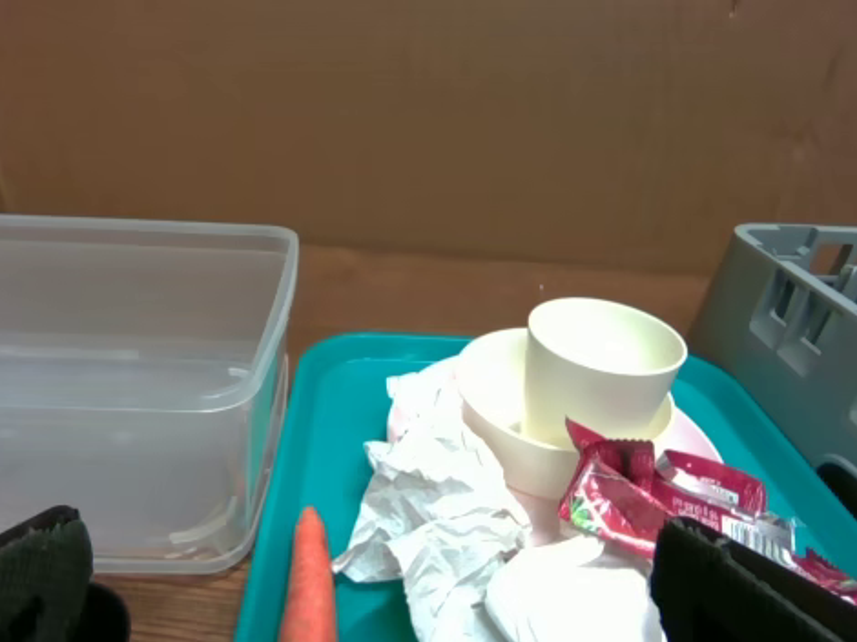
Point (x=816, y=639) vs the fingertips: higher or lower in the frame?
lower
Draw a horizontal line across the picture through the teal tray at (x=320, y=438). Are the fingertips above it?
no
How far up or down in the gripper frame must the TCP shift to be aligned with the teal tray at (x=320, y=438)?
down by 14.4 centimetres
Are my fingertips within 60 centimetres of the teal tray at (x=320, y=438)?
yes
